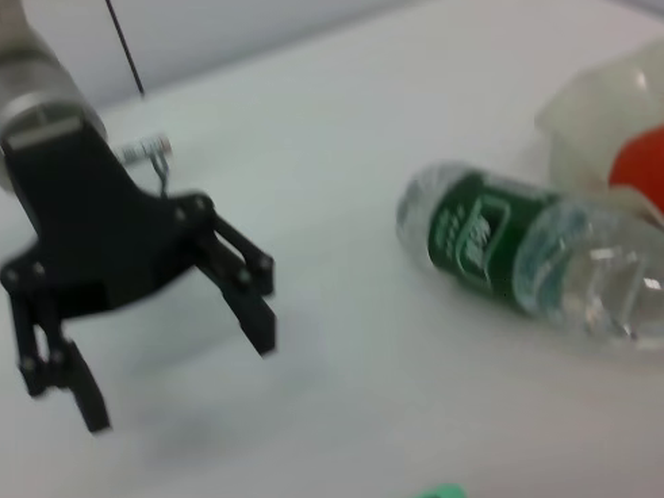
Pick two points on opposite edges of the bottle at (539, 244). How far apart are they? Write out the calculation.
Actual span ≈ 5.8 cm
Opposite edges: (520, 311), (555, 194)
Apparent span = sqrt((555 - 520)^2 + (311 - 194)^2) = 122 px
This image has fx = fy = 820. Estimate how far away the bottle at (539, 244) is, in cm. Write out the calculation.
Distance = focal length * actual span / apparent span = 820 * 5.8 / 122 = 39.0 cm
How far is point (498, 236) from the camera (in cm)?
39.5
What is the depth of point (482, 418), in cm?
37.1
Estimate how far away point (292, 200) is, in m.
0.570
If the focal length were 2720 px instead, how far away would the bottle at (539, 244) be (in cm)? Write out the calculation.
Distance = focal length * actual span / apparent span = 2720 * 5.8 / 122 = 129.3 cm
